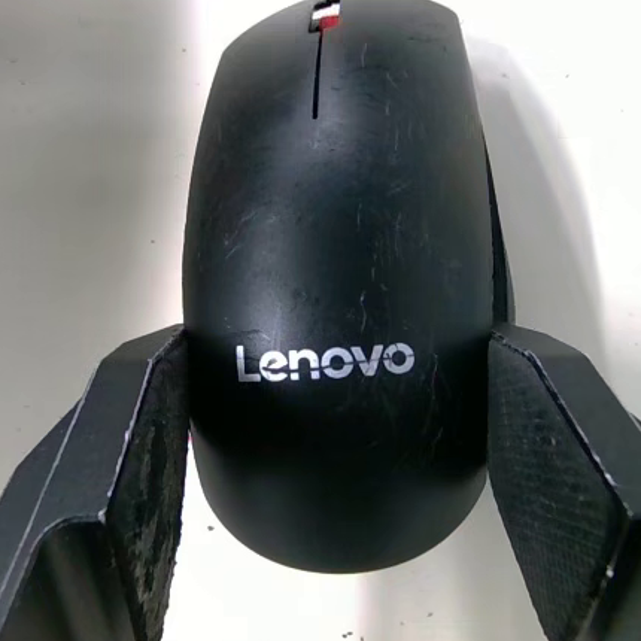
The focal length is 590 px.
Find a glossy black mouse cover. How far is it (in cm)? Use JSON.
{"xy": [339, 264], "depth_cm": 8.6}
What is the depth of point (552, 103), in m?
0.146
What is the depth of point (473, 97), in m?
0.114
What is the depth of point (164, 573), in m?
0.073
